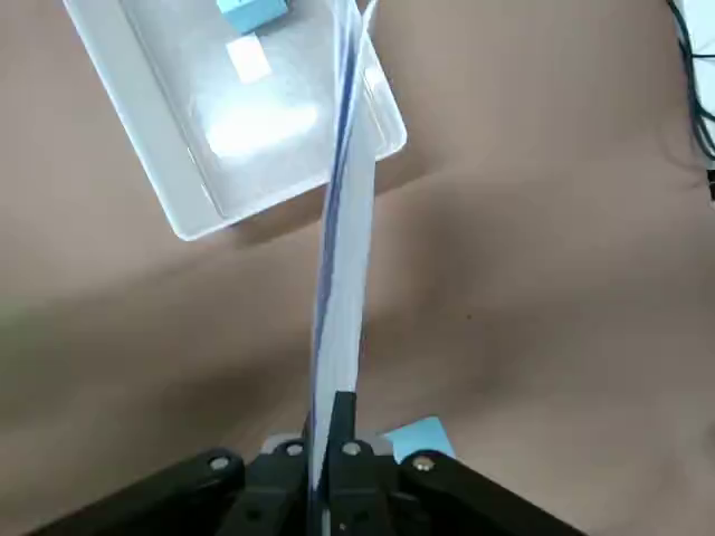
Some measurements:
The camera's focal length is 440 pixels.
Seen from the camera, which is farther off, the spot at pixel column 384, row 303 or the sheet at column 341, row 279? Answer: The spot at pixel column 384, row 303
How far away from the viewer does the spot at pixel column 476, row 276 sit? Answer: 51.8 centimetres
Depth estimate for the spot at pixel column 477, row 96, please. Answer: 48.1 centimetres
I'd like to know the distance between the sheet at column 341, row 279 and the spot at pixel column 621, row 188. Answer: 46.3 centimetres
Depth to the spot at pixel column 621, row 188, please. Answer: 49.2 centimetres
The spot at pixel column 268, row 72 is how far from the camera? Answer: 48.3 centimetres
distance camera the spot at pixel column 399, row 212 Answer: 50.8 centimetres
What's the 3D distance the spot at pixel column 384, row 303 to the spot at pixel column 476, row 276? Answer: 11.4 centimetres
